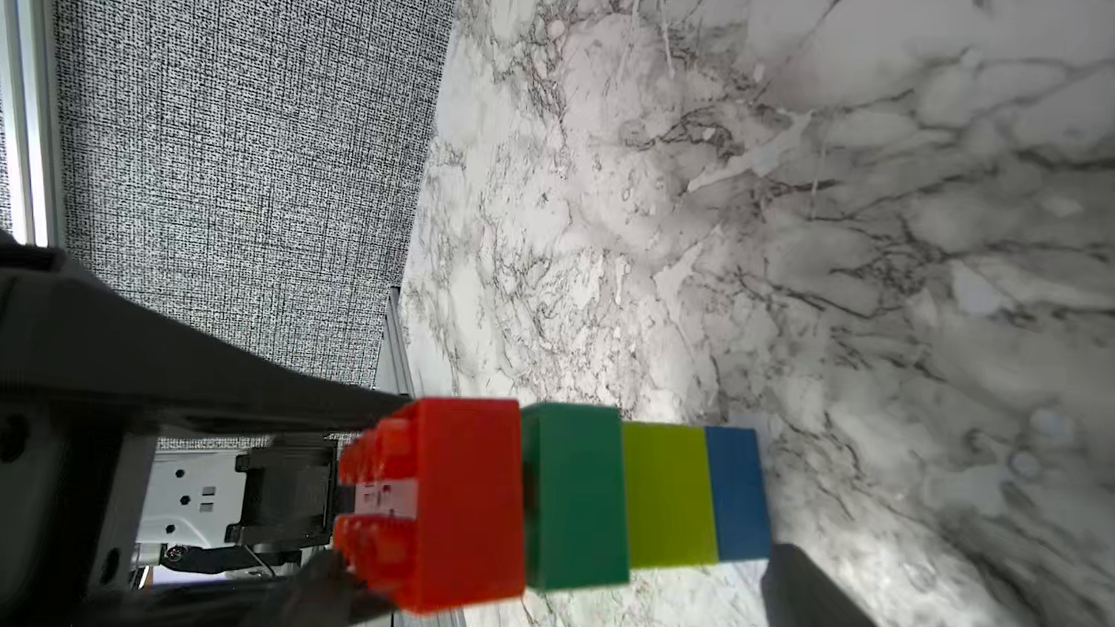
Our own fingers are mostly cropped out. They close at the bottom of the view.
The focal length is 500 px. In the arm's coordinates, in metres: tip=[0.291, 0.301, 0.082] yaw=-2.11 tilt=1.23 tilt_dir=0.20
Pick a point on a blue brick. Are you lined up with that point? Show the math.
Blue brick: at (734, 463)
Spot straight below the gripper: (554, 583)
Offset right in the picture ≈ -0.009 m (measured in the arm's xy plane; from this camera angle, the point appears right of the landing spot)
Offset up in the picture ≈ 0.021 m
Picture right, in the arm's axes = (cos(yaw), sin(yaw)) = (cos(-2.11), sin(-2.11)) = (-0.513, -0.858)
Picture up, in the arm's axes = (-sin(yaw), cos(yaw)) = (0.858, -0.513)
Move = offset right · picture right + offset up · picture up = -0.009 · (-0.513, -0.858) + 0.021 · (0.858, -0.513) = (0.023, -0.003) m
Goal = tip + move = (0.291, 0.301) + (0.023, -0.003) = (0.314, 0.298) m
Length of the move = √(0.023² + (-0.003)²) = 0.023 m
Lined up (within 0.02 m)? 0.023 ≥ 0.02, so no
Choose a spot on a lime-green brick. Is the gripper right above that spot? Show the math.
Lime-green brick: at (665, 450)
Spot straight below the gripper: (554, 583)
Offset right in the picture ≈ -0.009 m (measured in the arm's xy plane; from this camera angle, the point appears right of the landing spot)
Offset up in the picture ≈ 0.024 m
Picture right, in the arm's axes = (cos(yaw), sin(yaw)) = (cos(-2.11), sin(-2.11)) = (-0.513, -0.858)
Picture up, in the arm's axes = (-sin(yaw), cos(yaw)) = (0.858, -0.513)
Move = offset right · picture right + offset up · picture up = -0.009 · (-0.513, -0.858) + 0.024 · (0.858, -0.513) = (0.025, -0.005) m
Goal = tip + move = (0.291, 0.301) + (0.025, -0.005) = (0.316, 0.296) m
Length of the move = √(0.025² + (-0.005)²) = 0.025 m
Lined up (within 0.02 m)? 0.025 ≥ 0.02, so no
